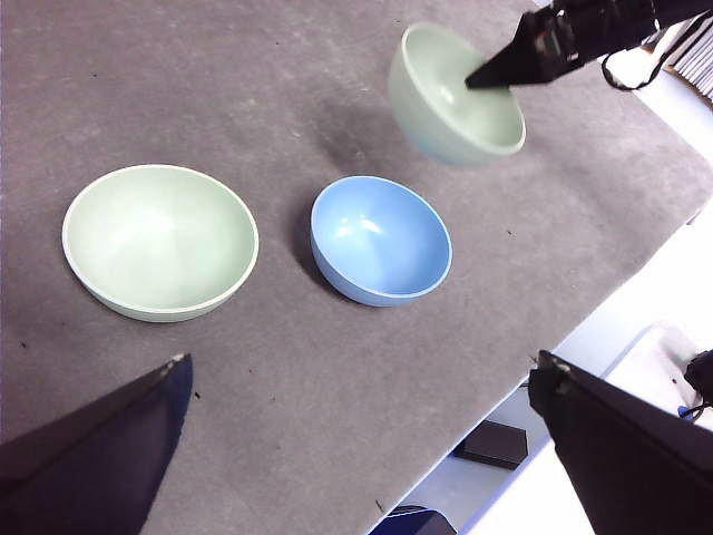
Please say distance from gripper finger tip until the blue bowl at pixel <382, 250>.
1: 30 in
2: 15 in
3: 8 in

2

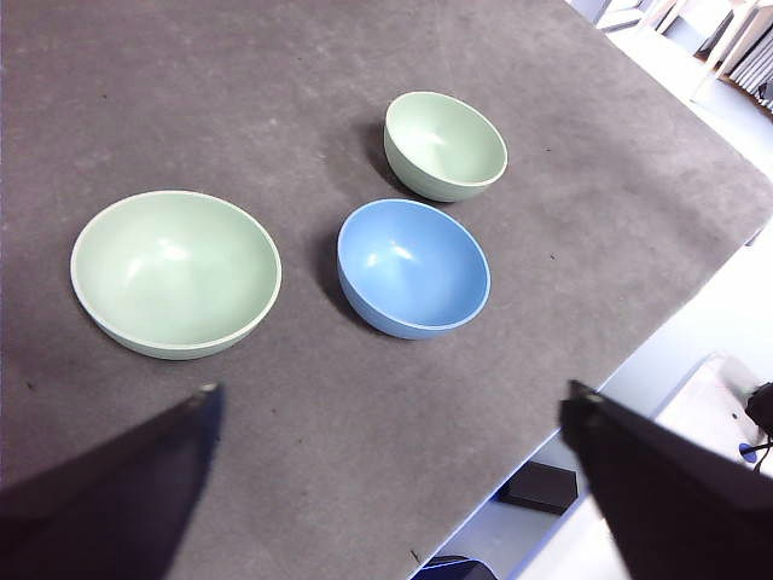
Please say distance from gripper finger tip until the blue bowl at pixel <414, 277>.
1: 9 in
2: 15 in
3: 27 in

2

